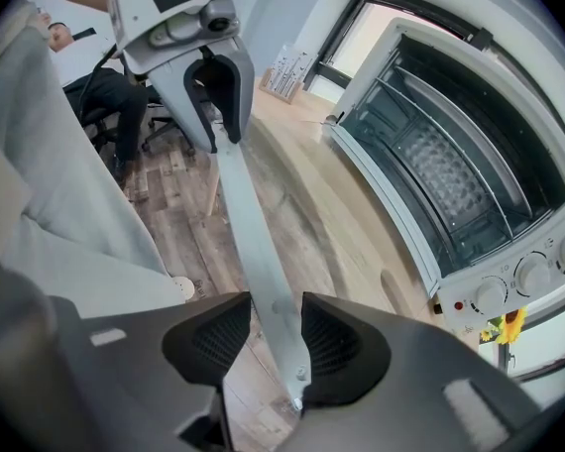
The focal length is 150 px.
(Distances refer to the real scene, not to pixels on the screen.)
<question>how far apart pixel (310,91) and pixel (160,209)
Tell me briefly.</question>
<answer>The distance from pixel (310,91) to pixel (160,209) is 149.1 cm.</answer>
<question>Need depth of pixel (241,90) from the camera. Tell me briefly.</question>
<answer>The depth of pixel (241,90) is 11.8 cm.</answer>
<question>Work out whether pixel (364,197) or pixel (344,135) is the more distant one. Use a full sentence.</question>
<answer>Between pixel (364,197) and pixel (344,135), the greater distance from the camera belongs to pixel (344,135).</answer>
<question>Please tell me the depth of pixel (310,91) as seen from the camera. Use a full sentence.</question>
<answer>Relative to the camera, pixel (310,91) sits at a depth of 102.0 cm.</answer>
